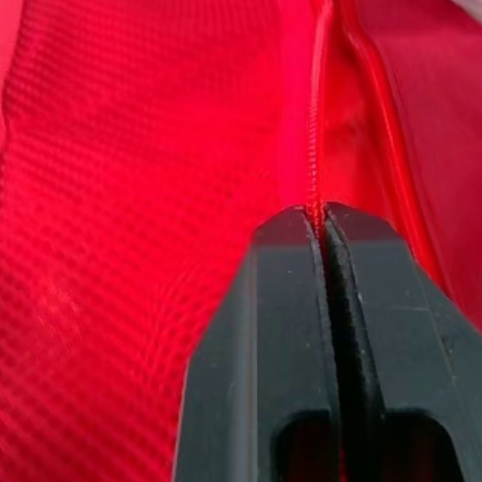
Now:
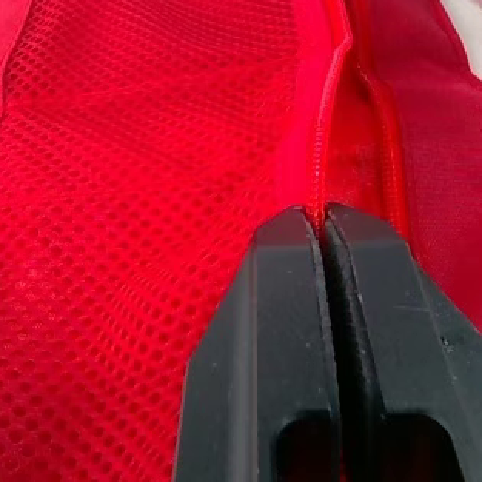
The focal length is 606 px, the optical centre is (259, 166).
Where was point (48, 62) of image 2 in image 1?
[36, 77]
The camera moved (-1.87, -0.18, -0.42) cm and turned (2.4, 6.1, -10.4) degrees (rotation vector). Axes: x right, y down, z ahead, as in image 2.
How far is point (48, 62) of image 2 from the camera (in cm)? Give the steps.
Match in image 1: (36, 77)
Lens distortion: small
With the camera's turn undone = (36, 77) rotated by (-2.4, -6.1, 10.4) degrees = (-20, 53)
Parallax in x = -20 - 48 = -68 px
Pixels from centre = -20 - 259 = -279 px
Depth = (focal length * move right - pixels from centre * move ahead) / parallax = (606 * (-1.87) - (-279) * (-0.42)) / (-68) = (-1133.22 - 117.18) / (-68) = -1250.4 / (-68) = 18.4 cm
